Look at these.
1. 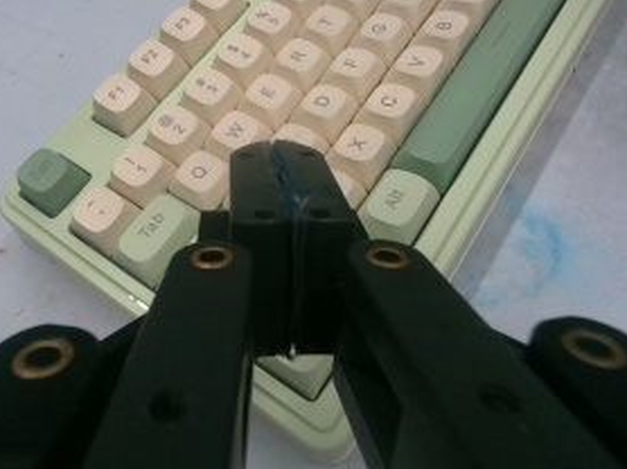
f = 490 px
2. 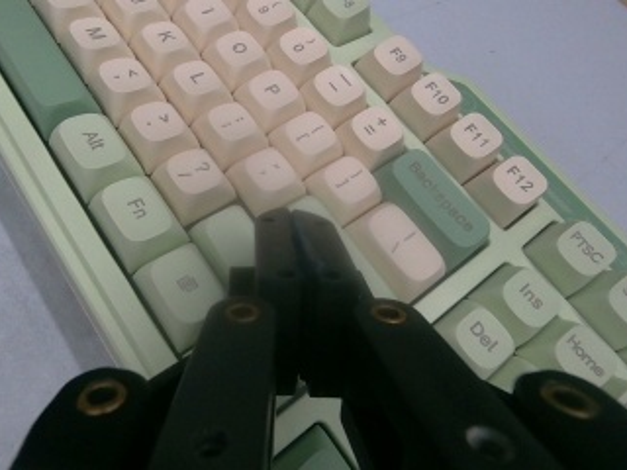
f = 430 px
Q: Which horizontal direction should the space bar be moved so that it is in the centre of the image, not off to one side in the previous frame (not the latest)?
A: Left
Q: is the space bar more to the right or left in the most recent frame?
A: Left
